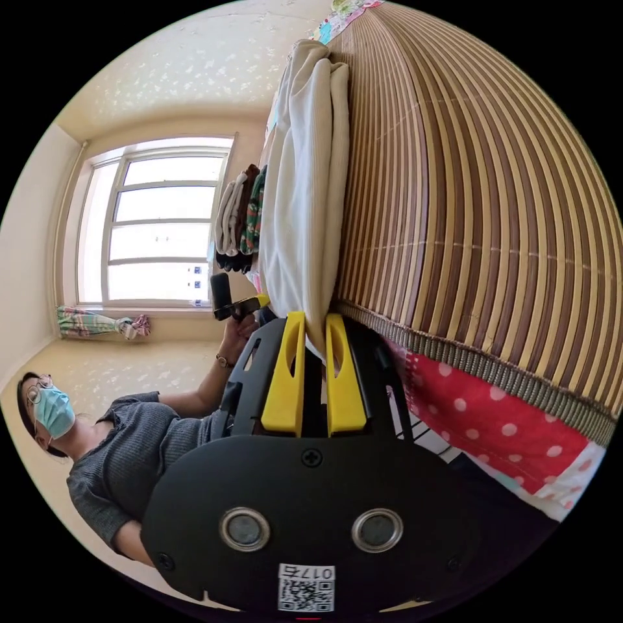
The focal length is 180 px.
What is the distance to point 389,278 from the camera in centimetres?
8.2

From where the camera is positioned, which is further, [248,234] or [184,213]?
[184,213]

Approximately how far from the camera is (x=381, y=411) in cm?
6.1

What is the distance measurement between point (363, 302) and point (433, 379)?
2.16 inches

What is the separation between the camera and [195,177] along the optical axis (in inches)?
47.33

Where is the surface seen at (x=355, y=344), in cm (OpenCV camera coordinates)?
(2.4, 1.4, 9.0)

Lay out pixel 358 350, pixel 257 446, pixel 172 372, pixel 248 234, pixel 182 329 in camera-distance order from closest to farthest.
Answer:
1. pixel 257 446
2. pixel 358 350
3. pixel 248 234
4. pixel 172 372
5. pixel 182 329

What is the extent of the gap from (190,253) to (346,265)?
178.7cm

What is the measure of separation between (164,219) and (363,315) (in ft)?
6.574

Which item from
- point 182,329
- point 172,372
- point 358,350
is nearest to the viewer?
point 358,350

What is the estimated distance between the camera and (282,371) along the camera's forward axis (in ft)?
0.254

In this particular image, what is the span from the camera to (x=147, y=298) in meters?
1.353

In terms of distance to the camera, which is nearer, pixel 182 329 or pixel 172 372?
pixel 172 372

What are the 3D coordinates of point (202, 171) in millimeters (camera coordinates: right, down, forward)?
(-1016, -1402, 1206)

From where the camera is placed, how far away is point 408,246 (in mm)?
71

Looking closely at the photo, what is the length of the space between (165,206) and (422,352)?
6.880 ft

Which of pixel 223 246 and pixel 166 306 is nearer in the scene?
pixel 223 246

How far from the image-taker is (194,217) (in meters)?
1.327

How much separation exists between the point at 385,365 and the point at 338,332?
0.103ft

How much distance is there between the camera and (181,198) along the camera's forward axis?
1.228m

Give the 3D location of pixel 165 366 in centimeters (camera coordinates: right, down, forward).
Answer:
(-109.5, 36.7, 109.3)

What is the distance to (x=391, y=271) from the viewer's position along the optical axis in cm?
8.1

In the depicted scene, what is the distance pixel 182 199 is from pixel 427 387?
6.729 ft
